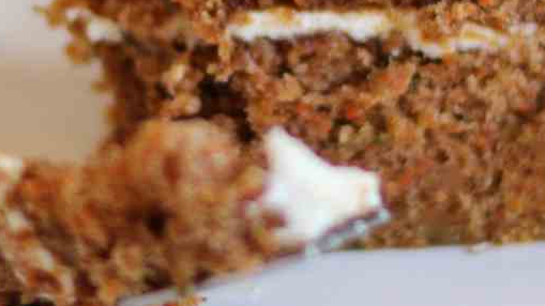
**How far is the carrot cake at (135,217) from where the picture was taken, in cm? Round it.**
17

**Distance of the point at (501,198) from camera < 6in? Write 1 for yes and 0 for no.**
0

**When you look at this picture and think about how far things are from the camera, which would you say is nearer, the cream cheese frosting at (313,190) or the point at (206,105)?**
cream cheese frosting at (313,190)

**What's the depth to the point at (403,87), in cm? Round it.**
21

